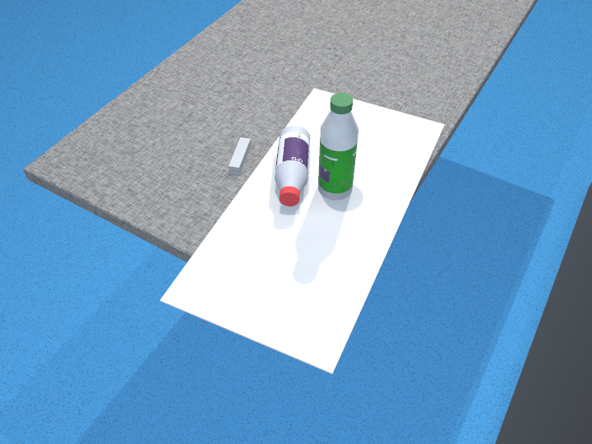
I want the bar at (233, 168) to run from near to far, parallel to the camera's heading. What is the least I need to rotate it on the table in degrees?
12
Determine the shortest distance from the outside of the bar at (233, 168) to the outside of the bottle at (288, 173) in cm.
5.0
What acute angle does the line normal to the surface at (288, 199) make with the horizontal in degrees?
0
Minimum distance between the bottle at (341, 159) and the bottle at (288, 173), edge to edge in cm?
1.6
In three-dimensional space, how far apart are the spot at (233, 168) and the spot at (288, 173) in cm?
10.5
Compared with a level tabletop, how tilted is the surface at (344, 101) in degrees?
1
